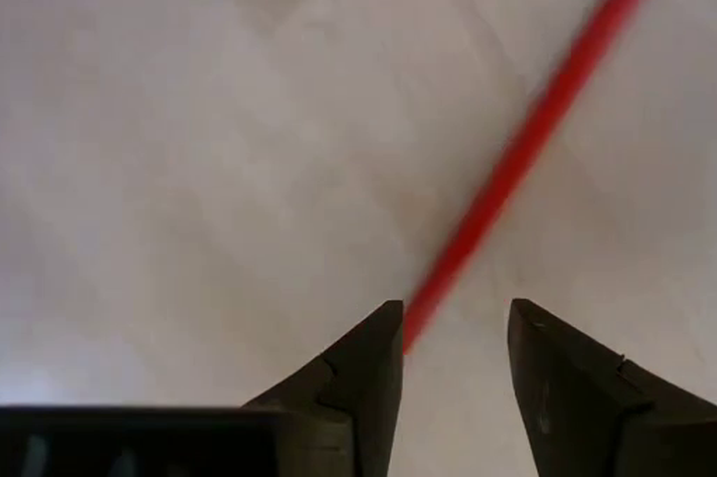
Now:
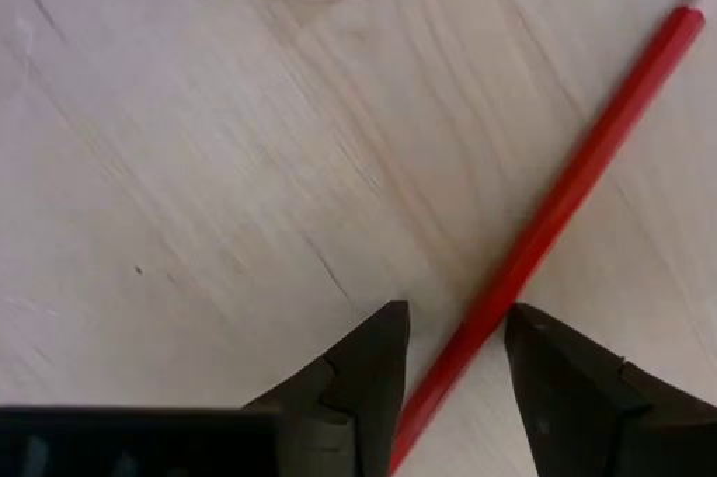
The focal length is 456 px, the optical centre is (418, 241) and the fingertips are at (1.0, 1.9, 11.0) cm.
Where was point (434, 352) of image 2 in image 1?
[413, 292]
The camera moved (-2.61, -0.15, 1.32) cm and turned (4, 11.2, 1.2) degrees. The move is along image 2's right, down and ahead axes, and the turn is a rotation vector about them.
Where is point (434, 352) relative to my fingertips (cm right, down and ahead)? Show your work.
Match in image 1: (413, 292)
Lens distortion: small
Without the rotation = (413, 292) rotated by (-4, -11.2, -1.2) degrees = (323, 327)
Shift in x = 323 - 434 = -111 px
Pixels from centre = 323 - 418 = -95 px
Depth = (focal length * move right - pixels from centre * move ahead) / shift = (456 * (-2.61) - (-95) * 1.32) / (-111) = (-1190.16 - (-125.4)) / (-111) = -1064.76 / (-111) = 9.6 cm
Right of the camera = (x - centre x) * depth / focal length = (434 - 418) * 9.6 / 456 = 0.3 cm
Down from the camera = (y - centre y) * depth / focal length = (352 - 241) * 9.6 / 456 = 2.3 cm
Offset = (right, down, depth) - fingertips = (0.3, 2.3, 9.6) - (1.0, 1.9, 11.0) = (-0.7, 0.4, -1.4) cm
Would closing now pinch that exact spot? yes
